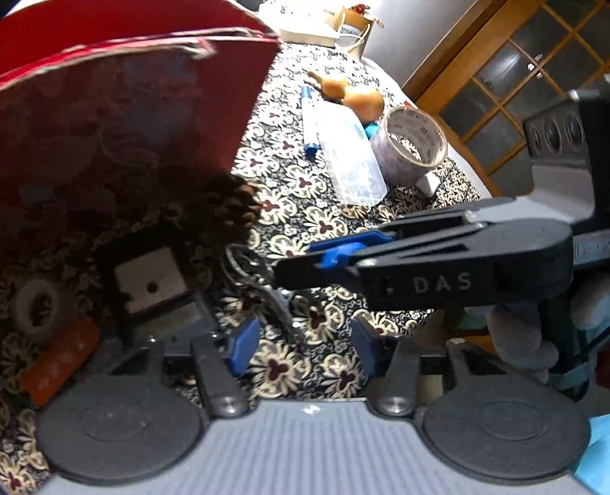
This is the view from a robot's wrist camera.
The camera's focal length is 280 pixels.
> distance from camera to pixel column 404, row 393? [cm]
6.4 cm
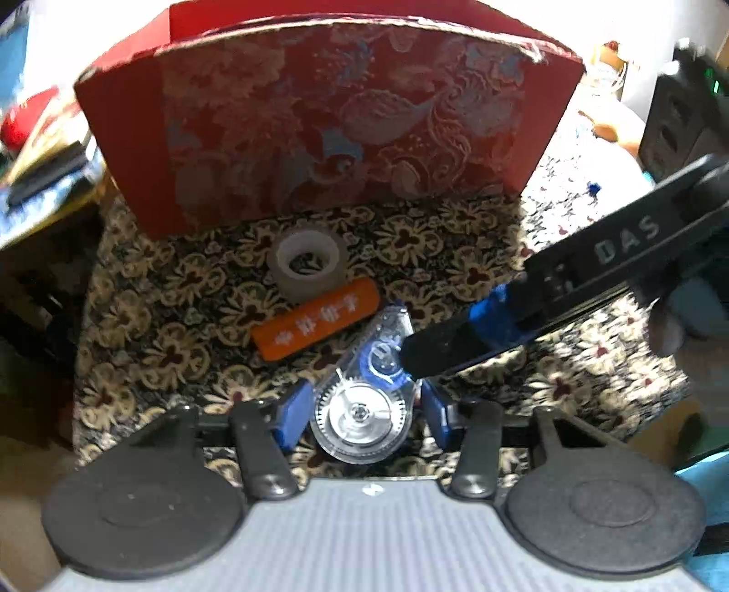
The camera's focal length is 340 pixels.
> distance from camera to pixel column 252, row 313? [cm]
17.3 cm
